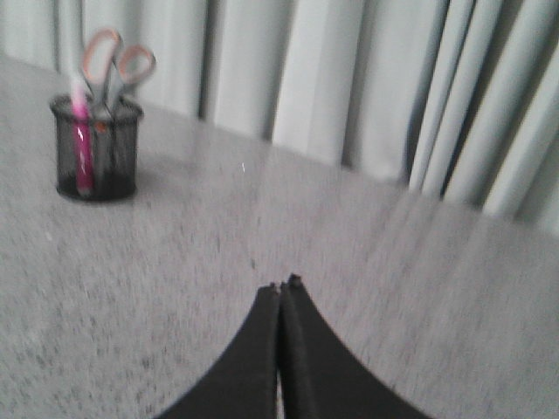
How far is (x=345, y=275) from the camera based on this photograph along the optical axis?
427mm

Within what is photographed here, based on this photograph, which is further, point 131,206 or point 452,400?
point 131,206

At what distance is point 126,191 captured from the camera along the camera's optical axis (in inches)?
18.73

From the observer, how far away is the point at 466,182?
0.683m

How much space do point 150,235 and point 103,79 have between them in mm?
190

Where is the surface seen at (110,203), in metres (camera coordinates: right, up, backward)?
(-0.184, -0.004, -0.459)

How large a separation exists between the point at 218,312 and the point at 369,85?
49.4 centimetres

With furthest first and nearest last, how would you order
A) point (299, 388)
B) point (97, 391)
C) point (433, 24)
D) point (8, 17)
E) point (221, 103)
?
point (8, 17)
point (221, 103)
point (433, 24)
point (97, 391)
point (299, 388)

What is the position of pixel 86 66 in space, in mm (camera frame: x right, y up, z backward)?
(-218, 149, -481)

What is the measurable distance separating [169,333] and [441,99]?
0.526 meters

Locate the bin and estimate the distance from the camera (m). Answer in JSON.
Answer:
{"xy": [109, 161], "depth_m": 0.450}

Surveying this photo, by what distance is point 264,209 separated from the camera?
0.519 metres

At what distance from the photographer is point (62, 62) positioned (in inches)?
34.72

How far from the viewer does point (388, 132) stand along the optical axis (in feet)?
2.331

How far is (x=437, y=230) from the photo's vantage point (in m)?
0.562

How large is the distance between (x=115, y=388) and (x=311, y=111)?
530mm

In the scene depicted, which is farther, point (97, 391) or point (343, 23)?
point (343, 23)

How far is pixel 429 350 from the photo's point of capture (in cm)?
35.3
